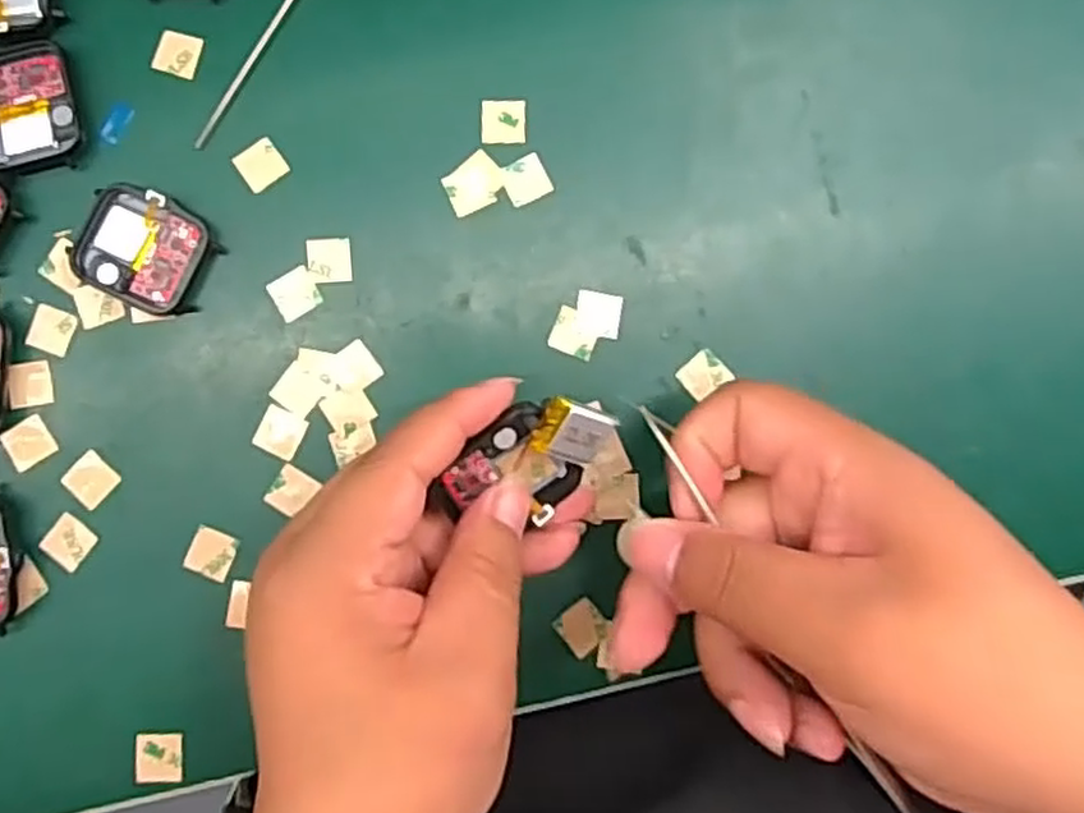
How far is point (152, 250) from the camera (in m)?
0.300
